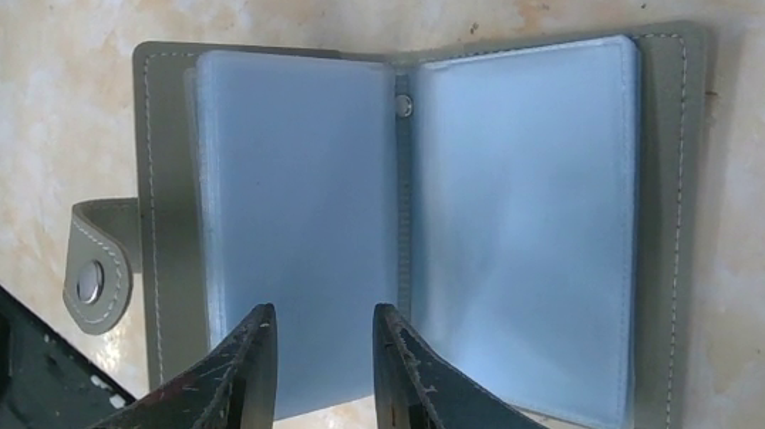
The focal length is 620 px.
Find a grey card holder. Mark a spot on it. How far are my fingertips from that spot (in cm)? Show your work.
Where the fingertips would meet: at (325, 316), depth ≈ 14.9 cm
Grey card holder: at (448, 183), depth ≈ 17.3 cm
Ahead = object depth - fingertip depth = 17.3 - 14.9 = 2.4 cm
Right of the fingertips ≈ 3.4 cm
Down from the fingertips ≈ -3.4 cm
Total distance = sqrt(ahead^2 + right^2 + down^2) = sqrt(2.4^2 + 3.4^2 + (-3.4)^2) = 5.4 cm
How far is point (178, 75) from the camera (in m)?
0.165
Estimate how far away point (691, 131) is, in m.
0.145
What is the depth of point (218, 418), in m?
0.082
